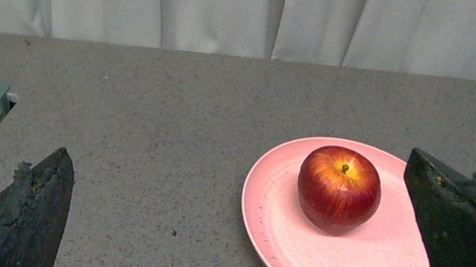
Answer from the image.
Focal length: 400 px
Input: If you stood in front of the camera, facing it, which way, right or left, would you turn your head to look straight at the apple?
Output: left
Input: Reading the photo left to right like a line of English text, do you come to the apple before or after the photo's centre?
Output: after
